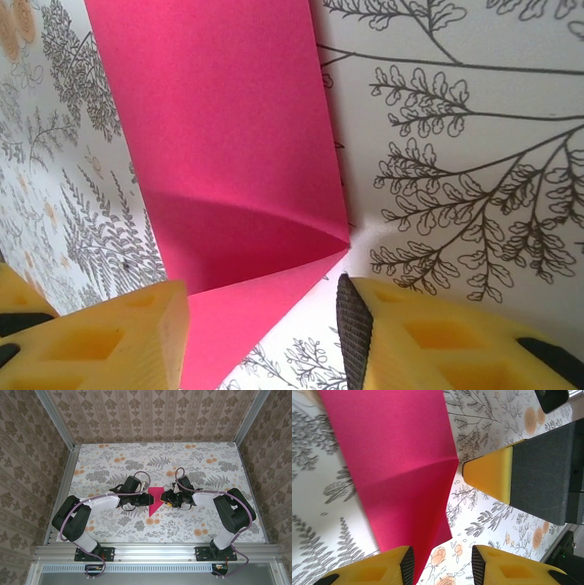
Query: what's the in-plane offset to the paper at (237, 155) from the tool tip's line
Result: 0.3 inches left; 0.9 inches up
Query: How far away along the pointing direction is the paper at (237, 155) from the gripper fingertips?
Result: 1.2 inches
